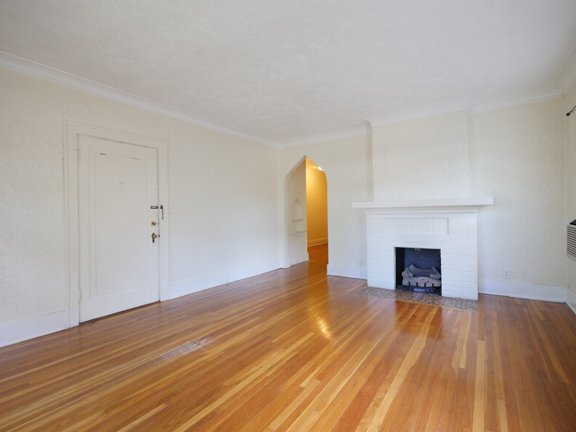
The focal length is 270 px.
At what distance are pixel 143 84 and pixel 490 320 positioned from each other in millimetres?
4554

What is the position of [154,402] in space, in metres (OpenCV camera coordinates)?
(-0.83, 1.16, 1.73)

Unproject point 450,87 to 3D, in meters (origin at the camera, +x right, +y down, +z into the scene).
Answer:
(1.95, -1.54, 3.19)

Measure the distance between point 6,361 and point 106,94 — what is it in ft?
9.03

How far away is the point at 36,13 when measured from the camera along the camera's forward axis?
2023mm

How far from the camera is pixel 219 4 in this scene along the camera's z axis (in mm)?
1929

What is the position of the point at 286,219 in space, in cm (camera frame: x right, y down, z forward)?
(-1, 7, 581)

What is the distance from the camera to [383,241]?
13.5 ft

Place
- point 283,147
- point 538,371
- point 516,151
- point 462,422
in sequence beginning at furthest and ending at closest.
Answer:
point 283,147 > point 516,151 > point 538,371 > point 462,422

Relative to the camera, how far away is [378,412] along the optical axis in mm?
1563

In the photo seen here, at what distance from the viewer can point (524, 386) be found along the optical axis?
1.72 m

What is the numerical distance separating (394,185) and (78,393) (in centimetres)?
414

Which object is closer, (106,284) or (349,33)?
(349,33)

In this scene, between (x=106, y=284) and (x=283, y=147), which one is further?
(x=283, y=147)

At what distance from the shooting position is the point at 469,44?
2.36 metres

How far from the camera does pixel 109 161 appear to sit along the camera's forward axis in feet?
10.8

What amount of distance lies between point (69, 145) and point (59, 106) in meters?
0.40

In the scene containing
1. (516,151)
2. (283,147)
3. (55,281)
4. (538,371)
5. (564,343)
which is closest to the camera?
(538,371)

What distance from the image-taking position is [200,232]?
4269 mm

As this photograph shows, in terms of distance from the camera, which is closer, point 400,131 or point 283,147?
point 400,131

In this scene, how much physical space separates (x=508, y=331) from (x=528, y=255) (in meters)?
1.52

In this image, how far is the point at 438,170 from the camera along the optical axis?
12.4 ft

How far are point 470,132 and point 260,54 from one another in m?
3.14
